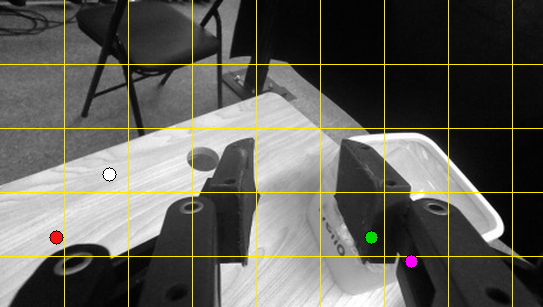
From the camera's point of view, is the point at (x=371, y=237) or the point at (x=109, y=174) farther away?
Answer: the point at (x=109, y=174)
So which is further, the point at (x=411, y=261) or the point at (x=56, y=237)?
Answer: the point at (x=56, y=237)
